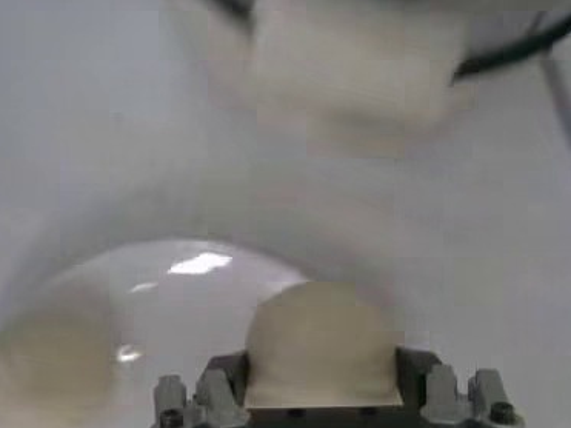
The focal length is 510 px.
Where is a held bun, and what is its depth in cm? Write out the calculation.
Position in the image: (322, 344)
Edge pixels: (247, 346), (395, 343)
Size in the image = sqrt((395 - 247)^2 + (346 - 343)^2) = 148 px
Physical size ≈ 6.8 cm
Distance = focal length * physical size / size in the image = 510 * 6.8 / 148 = 23.4 cm
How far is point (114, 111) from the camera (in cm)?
37.0
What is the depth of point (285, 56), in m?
0.191
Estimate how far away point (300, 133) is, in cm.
38.6
